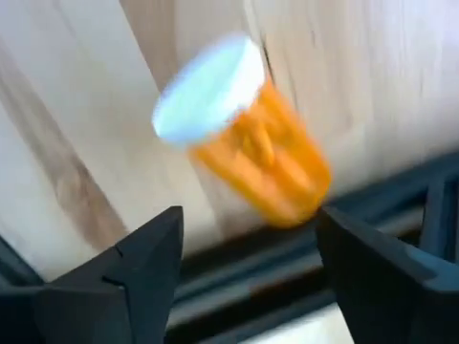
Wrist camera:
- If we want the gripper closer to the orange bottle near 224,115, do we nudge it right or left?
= left
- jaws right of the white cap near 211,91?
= Yep.
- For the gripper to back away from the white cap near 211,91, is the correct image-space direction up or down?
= down
